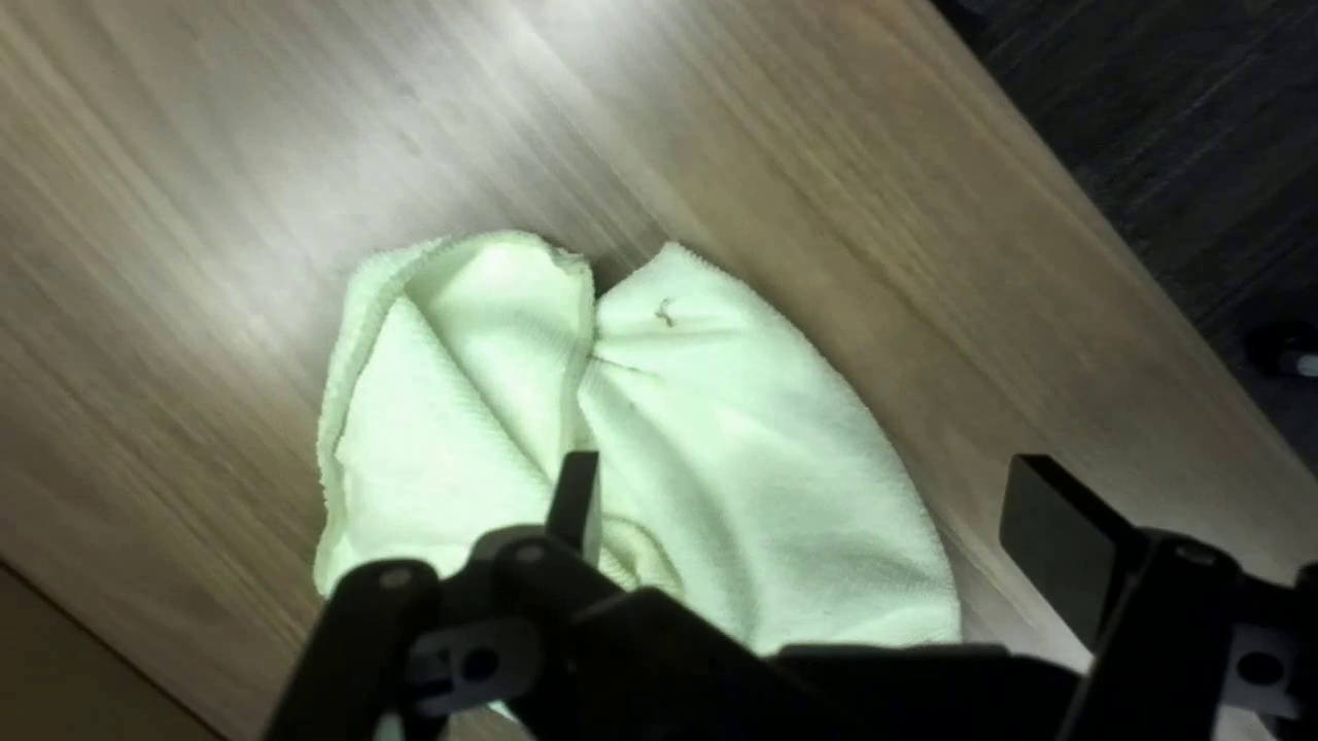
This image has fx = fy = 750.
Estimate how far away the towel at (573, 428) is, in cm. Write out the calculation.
True size ≈ 20.3 cm
Opposite edges: (324, 395), (906, 473)
Size in pixels = √((906 - 324)² + (473 - 395)²) = 587 px
Depth = focal length × true size / size in pixels = 750 × 20.3 / 587 = 25.9 cm
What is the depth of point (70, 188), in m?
0.29
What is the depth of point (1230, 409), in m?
0.27
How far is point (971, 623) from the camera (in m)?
0.29
